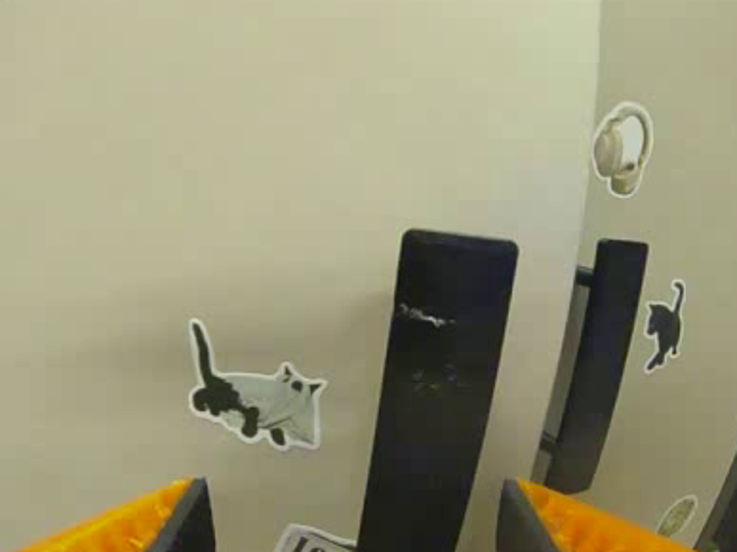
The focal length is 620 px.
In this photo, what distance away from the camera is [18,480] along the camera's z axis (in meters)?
0.225

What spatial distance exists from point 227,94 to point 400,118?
0.058 metres

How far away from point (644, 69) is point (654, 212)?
0.262 feet

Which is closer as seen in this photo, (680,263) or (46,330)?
(46,330)

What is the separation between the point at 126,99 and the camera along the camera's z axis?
191 millimetres

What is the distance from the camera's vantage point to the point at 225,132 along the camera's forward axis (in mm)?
187

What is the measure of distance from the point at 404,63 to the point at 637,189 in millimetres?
152

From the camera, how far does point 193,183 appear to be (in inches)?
7.54

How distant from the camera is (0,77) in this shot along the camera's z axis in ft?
0.645

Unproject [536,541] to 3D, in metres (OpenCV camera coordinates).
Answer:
(0.038, 0.070, 0.124)

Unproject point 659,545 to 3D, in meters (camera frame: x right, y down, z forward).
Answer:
(0.062, 0.068, 0.110)

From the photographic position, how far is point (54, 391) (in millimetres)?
213

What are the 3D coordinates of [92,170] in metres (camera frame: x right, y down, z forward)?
(-0.098, -0.041, 0.197)

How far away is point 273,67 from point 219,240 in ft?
0.217

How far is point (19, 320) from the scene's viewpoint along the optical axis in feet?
0.692

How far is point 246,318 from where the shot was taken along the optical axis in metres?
0.196

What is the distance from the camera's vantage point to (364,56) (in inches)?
6.96

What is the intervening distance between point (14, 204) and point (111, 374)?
82 mm

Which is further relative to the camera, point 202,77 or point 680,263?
point 680,263

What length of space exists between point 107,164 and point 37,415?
0.394 feet
